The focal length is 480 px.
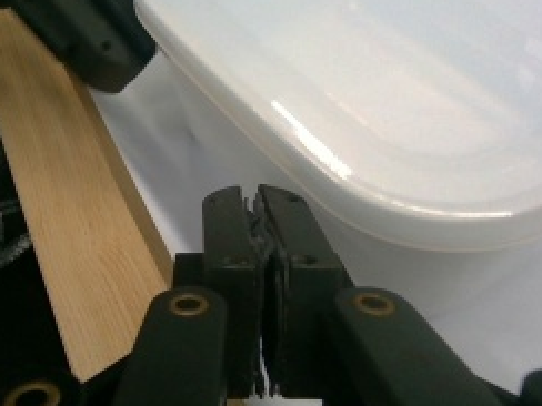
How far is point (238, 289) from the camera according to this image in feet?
0.26

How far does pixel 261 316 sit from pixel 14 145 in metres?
0.18

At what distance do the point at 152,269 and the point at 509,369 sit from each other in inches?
4.46

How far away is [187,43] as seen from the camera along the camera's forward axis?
104mm

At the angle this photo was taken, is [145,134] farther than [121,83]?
Yes

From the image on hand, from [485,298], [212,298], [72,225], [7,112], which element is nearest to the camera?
[212,298]

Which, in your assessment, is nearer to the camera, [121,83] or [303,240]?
[303,240]

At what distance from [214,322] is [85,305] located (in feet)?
0.39

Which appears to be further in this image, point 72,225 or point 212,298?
point 72,225

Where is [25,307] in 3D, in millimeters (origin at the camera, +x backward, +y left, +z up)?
(-214, 116, -49)

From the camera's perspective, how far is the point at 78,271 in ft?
0.57

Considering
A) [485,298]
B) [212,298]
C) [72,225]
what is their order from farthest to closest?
[72,225] > [485,298] > [212,298]

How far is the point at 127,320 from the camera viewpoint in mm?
163

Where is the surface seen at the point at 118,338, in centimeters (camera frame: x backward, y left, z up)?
(-16.0, 5.2, -4.7)

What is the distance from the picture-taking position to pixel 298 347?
78mm

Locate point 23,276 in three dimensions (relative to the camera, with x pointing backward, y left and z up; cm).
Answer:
(-22.9, 12.5, -3.7)

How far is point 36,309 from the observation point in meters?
0.21

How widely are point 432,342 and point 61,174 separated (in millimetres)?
176

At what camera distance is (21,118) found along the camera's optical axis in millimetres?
217

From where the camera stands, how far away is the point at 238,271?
7.8 cm

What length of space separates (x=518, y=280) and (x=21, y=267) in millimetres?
216

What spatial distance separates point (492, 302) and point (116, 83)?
0.13m

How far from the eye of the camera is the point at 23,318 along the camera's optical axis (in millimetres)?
209
